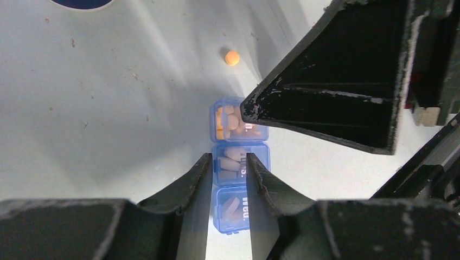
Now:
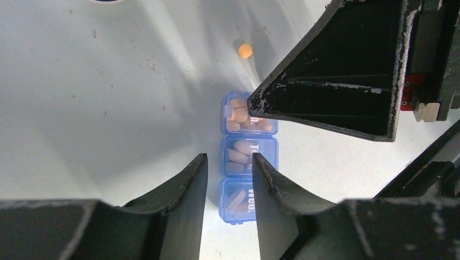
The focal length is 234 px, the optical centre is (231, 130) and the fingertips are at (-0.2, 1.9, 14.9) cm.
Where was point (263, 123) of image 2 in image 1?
[253, 130]
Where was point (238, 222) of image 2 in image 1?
[234, 232]
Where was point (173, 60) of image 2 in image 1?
[157, 69]
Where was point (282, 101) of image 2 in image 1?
[276, 107]
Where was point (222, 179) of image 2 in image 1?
[216, 189]
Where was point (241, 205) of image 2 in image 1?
[235, 212]
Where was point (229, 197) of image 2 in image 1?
[223, 206]
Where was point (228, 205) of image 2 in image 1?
[222, 215]
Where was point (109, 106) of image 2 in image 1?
[91, 117]
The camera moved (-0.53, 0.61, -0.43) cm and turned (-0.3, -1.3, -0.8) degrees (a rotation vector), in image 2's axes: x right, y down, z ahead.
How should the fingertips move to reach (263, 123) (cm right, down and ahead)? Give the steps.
Match in image 1: (253, 130)
Lens distortion: small
Without the rotation = (253, 130) rotated by (0.3, 1.3, 0.8) degrees = (258, 129)
Disparity in y = 129 - 123 = 6 px, too small to triangulate
Depth ≈ 16.7 cm
Right of the camera = (x - centre x) · depth / focal length = (263 - 231) · 16.7 / 234 = 2.3 cm
Down from the camera = (y - centre y) · depth / focal length = (123 - 130) · 16.7 / 234 = -0.5 cm
Offset = (right, down, depth) - fingertips = (2.3, -0.5, 16.7) - (-0.2, 1.9, 14.9) = (2.5, -2.4, 1.8) cm
Between the fingers? no
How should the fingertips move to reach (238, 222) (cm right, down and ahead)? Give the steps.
Match in image 1: (234, 232)
Lens distortion: small
Without the rotation = (234, 232) rotated by (0.3, 1.3, 0.8) degrees = (238, 231)
Disparity in y = 231 - 222 = 9 px, too small to triangulate
Depth ≈ 15.7 cm
Right of the camera = (x - centre x) · depth / focal length = (238 - 231) · 15.7 / 234 = 0.5 cm
Down from the camera = (y - centre y) · depth / focal length = (222 - 130) · 15.7 / 234 = 6.2 cm
Offset = (right, down, depth) - fingertips = (0.5, 6.2, 15.7) - (-0.2, 1.9, 14.9) = (0.7, 4.3, 0.8) cm
Between the fingers? no
